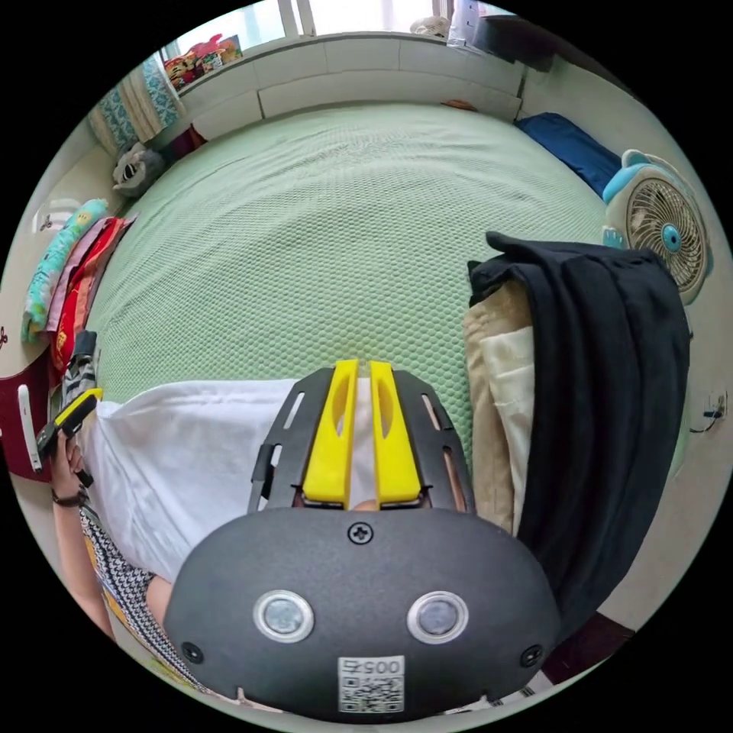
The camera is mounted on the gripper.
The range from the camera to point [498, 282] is 11.0 cm.
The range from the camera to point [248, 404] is 18.0 cm.
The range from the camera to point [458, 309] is 18.7 cm.
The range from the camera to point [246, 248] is 22.8 cm.
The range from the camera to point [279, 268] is 21.8 cm.
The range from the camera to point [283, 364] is 19.3 cm.
